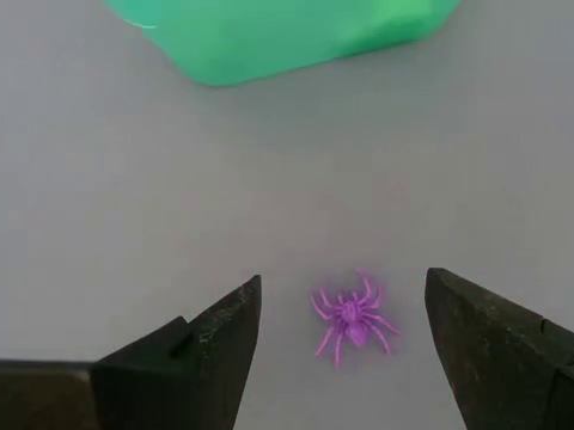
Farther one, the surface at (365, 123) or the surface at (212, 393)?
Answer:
The surface at (365, 123)
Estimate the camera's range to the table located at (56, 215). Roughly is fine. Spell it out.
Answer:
One hundred fifty-one millimetres
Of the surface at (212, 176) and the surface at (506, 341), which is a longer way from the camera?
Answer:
The surface at (212, 176)
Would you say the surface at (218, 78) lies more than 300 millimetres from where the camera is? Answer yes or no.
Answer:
No
